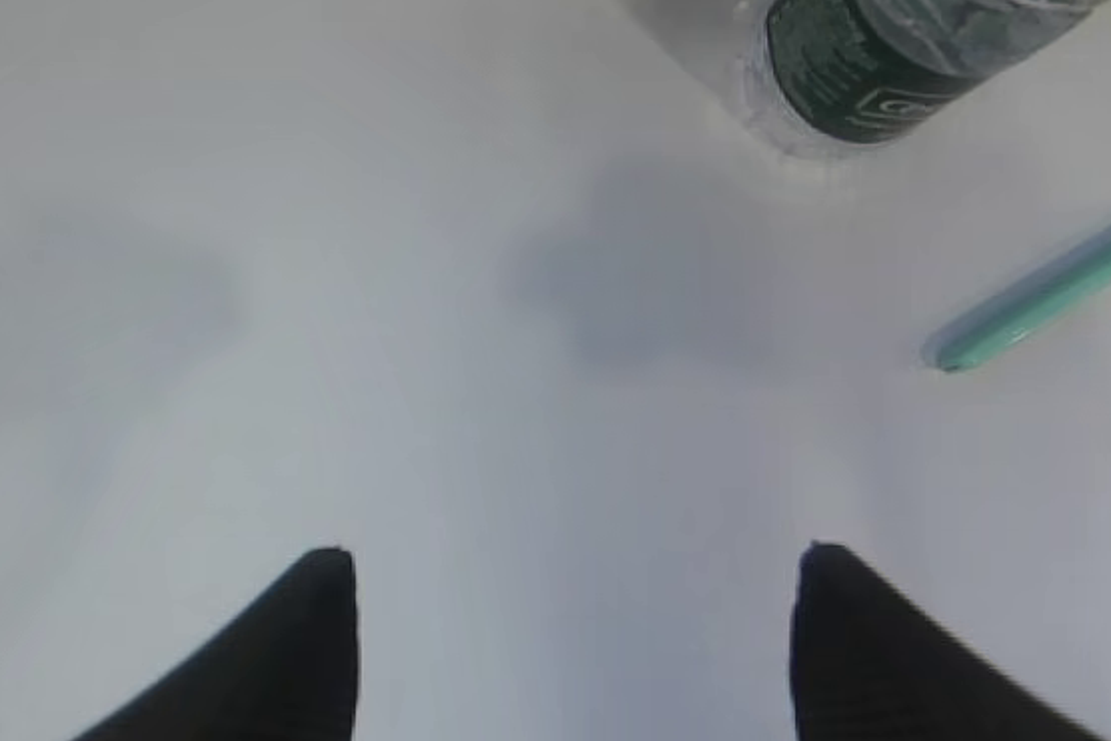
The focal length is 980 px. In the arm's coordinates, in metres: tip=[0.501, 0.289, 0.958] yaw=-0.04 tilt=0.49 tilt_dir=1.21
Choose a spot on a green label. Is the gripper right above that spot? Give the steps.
Green label: pixel (848, 82)
Spot straight below the gripper: (470, 516)
Gap right in the picture ≈ 0.097 m
Gap up in the picture ≈ 0.121 m
Picture right, in the arm's axes = (cos(yaw), sin(yaw)) = (cos(-0.04), sin(-0.04)) = (0.999, -0.040)
Picture up, in the arm's axes = (-sin(yaw), cos(yaw)) = (0.040, 0.999)
Move = gap right · picture right + gap up · picture up = 0.097 · (0.999, -0.040) + 0.121 · (0.040, 0.999) = (0.102, 0.117) m
Target = tip + move = (0.501, 0.289) + (0.102, 0.117) = (0.603, 0.406) m
Length of the move = √(0.102² + 0.117²) = 0.155 m
Lined up (within 0.02 m)? 0.155 ≥ 0.02, so no
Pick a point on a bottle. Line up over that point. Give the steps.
Bottle: pixel (914, 6)
Spot straight below the gripper: (470, 516)
Gap right in the picture ≈ 0.097 m
Gap up in the picture ≈ 0.126 m
Picture right, in the arm's axes = (cos(yaw), sin(yaw)) = (cos(-0.04), sin(-0.04)) = (0.999, -0.040)
Picture up, in the arm's axes = (-sin(yaw), cos(yaw)) = (0.040, 0.999)
Move = gap right · picture right + gap up · picture up = 0.097 · (0.999, -0.040) + 0.126 · (0.040, 0.999) = (0.102, 0.122) m
Target = tip + move = (0.501, 0.289) + (0.102, 0.122) = (0.603, 0.411) m
Length of the move = √(0.102² + 0.122²) = 0.159 m
Lined up before moving (within 0.02 m)? 0.159 ≥ 0.02, so no
